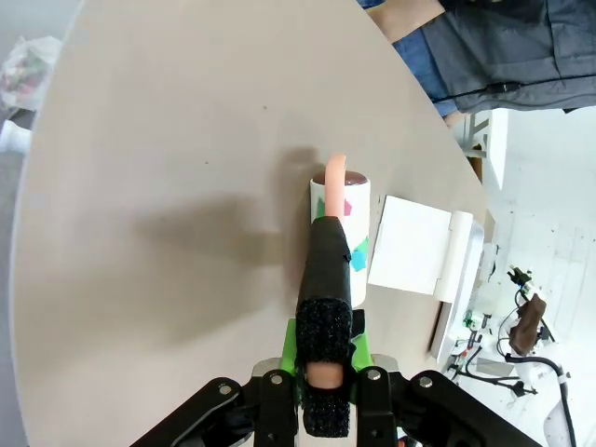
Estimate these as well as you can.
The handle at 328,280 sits 4.9 in from the camera.
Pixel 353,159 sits 11.9 in from the camera.
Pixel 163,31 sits 5.7 in from the camera.
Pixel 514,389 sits 74.9 in from the camera.
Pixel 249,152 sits 8.2 in from the camera.
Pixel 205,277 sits 7.8 in from the camera.
